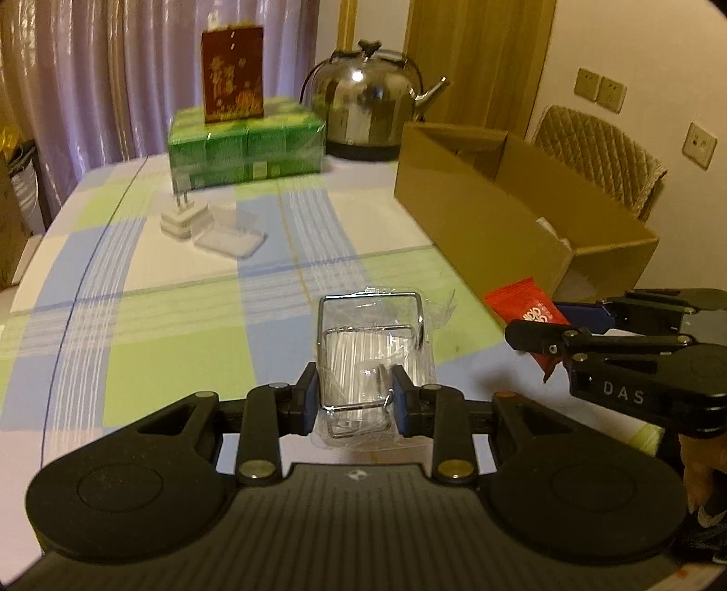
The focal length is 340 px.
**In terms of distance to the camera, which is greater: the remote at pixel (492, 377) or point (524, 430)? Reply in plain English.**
I can't find the remote in this picture.

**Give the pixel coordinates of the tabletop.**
(182, 318)

